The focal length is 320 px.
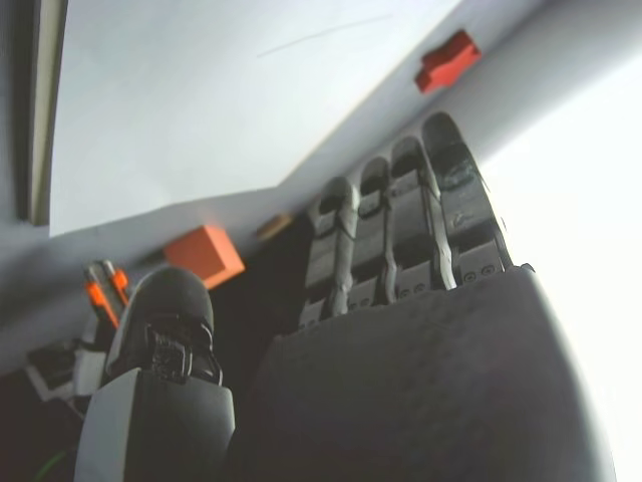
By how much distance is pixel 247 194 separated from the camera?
0.37 metres

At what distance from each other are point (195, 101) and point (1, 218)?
5.25 inches

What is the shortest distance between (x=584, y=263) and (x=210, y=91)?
20.22 inches

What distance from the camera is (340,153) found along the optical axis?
1.383ft

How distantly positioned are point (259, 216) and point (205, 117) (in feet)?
0.93

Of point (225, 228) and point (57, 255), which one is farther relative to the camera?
point (225, 228)

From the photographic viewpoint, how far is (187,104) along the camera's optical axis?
0.18 m

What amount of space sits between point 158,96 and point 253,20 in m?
0.06

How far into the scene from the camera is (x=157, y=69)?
0.15m

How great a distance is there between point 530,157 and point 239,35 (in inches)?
15.86

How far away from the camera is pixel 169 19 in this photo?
0.420ft

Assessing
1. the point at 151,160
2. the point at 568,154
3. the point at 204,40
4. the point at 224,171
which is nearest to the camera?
the point at 204,40

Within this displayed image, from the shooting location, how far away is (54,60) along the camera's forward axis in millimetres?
117

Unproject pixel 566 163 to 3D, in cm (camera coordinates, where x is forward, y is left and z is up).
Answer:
(40.8, -28.5, 10.9)

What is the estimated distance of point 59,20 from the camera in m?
0.10

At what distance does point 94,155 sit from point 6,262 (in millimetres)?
141

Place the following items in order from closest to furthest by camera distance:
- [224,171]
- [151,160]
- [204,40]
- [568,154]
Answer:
[204,40] → [151,160] → [224,171] → [568,154]

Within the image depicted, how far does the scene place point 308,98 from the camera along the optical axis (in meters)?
0.25

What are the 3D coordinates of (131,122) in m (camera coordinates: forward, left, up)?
(0.169, 0.109, 0.067)

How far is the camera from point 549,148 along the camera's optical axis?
409mm

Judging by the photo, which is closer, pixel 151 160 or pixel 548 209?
pixel 151 160

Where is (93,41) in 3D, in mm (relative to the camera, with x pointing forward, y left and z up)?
(119, 92, 78)

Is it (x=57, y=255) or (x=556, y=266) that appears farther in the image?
(x=556, y=266)
